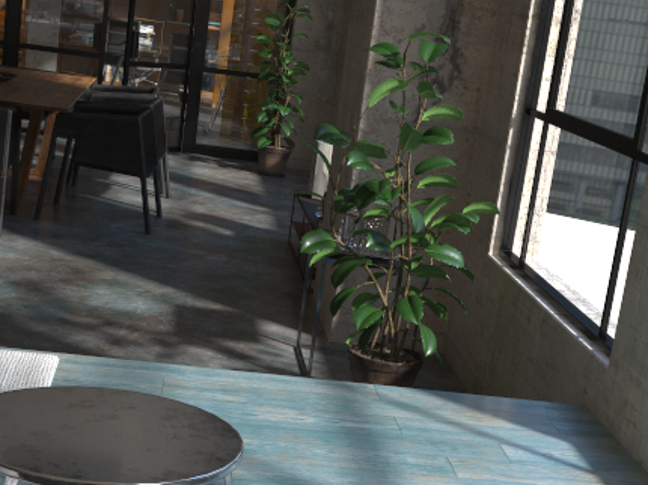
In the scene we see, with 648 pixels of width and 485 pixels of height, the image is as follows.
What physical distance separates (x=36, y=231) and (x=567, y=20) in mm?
4020

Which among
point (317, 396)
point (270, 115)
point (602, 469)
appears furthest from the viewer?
point (270, 115)

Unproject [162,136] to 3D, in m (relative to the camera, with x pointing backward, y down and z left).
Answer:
(-9.78, -0.76, 1.17)

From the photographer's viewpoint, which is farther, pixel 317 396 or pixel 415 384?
pixel 415 384

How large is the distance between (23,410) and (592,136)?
124 inches

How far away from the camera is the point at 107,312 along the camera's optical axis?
6.52 metres

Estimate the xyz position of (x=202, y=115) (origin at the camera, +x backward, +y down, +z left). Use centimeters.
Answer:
(-1282, -119, 115)

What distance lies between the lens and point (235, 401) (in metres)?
3.89

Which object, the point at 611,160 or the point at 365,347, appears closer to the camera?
the point at 611,160

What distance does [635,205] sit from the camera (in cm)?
434

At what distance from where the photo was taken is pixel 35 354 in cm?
406

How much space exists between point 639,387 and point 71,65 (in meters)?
9.54

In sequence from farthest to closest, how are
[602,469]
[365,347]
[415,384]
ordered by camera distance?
[415,384] > [365,347] > [602,469]

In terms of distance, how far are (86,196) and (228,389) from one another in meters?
5.93

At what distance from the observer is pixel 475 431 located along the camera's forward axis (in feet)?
12.8

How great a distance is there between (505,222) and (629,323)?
186 centimetres

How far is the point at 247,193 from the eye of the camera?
10867mm

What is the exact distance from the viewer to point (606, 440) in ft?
13.1

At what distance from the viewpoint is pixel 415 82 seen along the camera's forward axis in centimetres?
633

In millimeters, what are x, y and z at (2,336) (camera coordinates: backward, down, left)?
(-5865, 415, 1414)

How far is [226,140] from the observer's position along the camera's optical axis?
12.9 m

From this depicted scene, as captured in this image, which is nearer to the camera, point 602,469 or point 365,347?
point 602,469

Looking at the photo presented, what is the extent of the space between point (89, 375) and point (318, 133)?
4.75 feet
